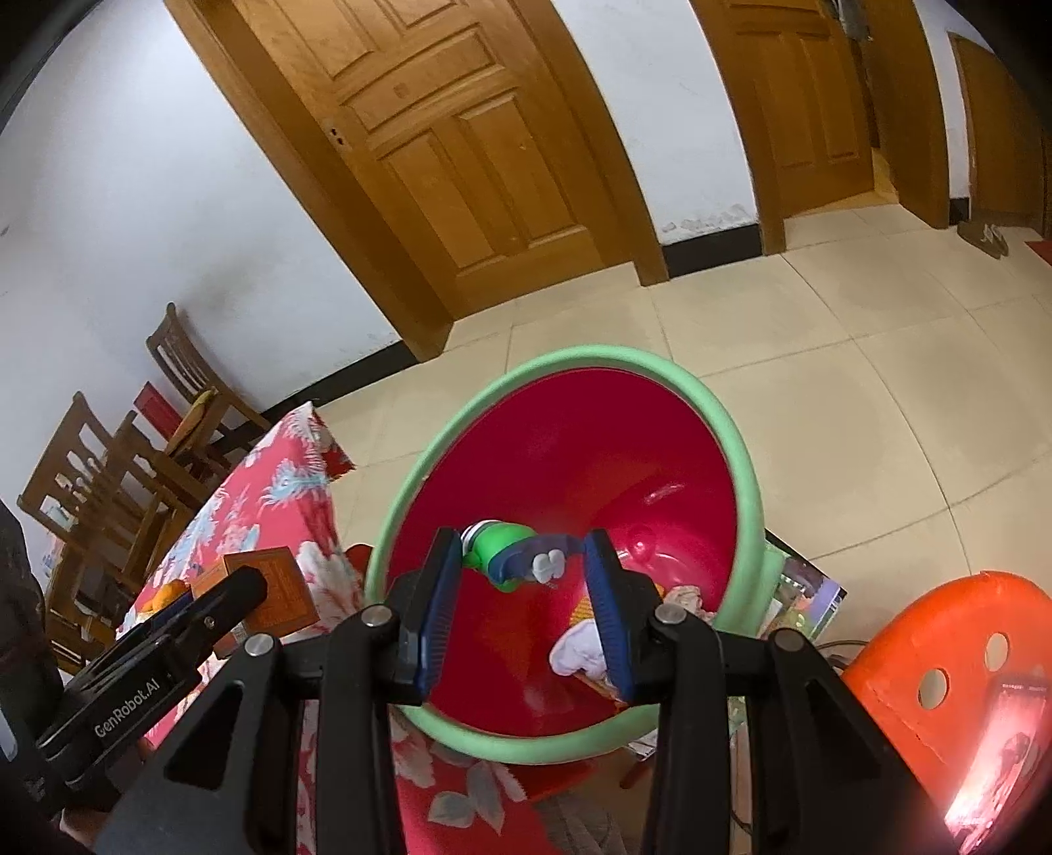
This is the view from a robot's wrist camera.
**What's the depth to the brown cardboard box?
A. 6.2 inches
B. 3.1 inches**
A.

